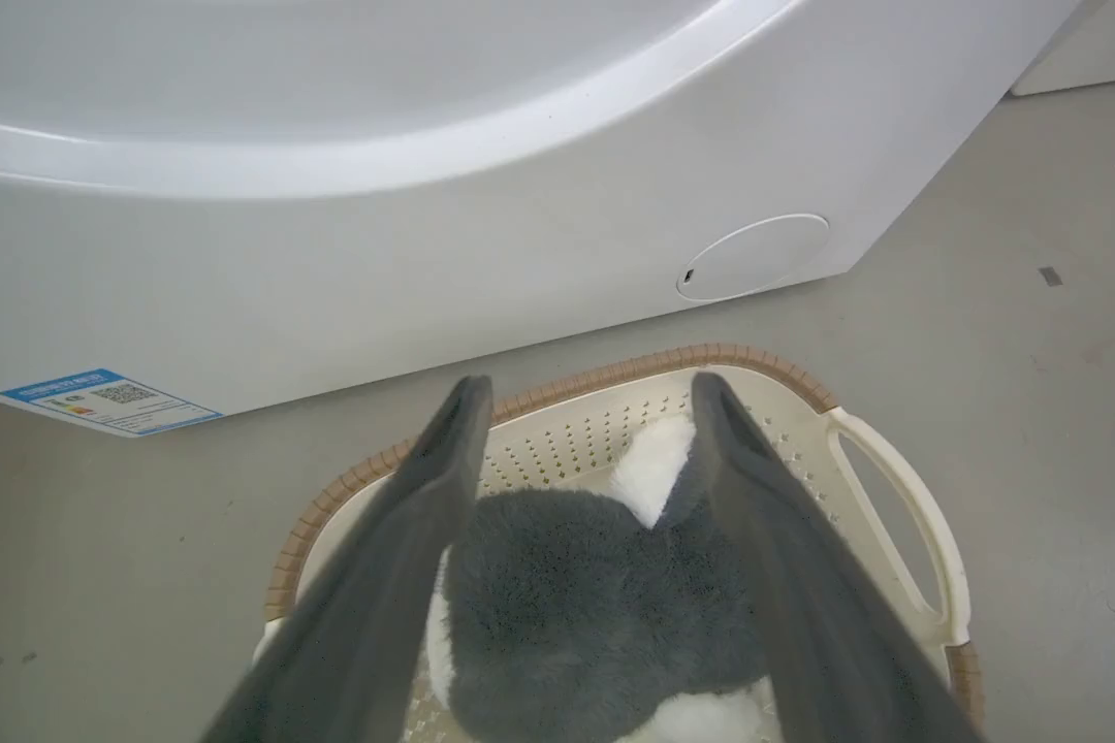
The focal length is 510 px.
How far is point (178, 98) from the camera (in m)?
0.181
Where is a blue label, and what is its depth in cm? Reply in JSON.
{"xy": [101, 396], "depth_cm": 32.0}
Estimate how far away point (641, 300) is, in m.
0.392
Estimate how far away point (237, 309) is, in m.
0.272
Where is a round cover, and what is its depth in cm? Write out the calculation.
Position in the image: (752, 255)
Edge pixels: (676, 288), (829, 230)
Size in pixels = √((829 - 676)² + (288 - 230)²) = 164 px
Actual size ≈ 11.6 cm
Distance = focal length · actual size / size in pixels = 510 · 11.6 / 164 = 36.1 cm
